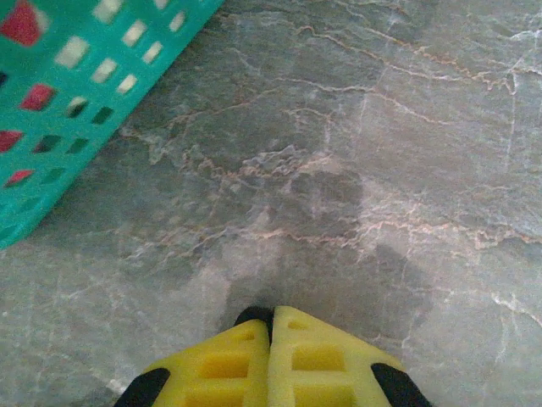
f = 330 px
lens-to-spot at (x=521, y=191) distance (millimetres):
93
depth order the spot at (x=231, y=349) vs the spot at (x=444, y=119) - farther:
spot at (x=444, y=119)
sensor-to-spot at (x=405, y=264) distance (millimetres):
97
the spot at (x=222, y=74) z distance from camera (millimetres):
105
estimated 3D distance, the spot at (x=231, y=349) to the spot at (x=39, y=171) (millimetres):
63
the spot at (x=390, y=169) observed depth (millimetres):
98
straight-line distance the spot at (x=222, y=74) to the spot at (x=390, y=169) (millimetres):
60
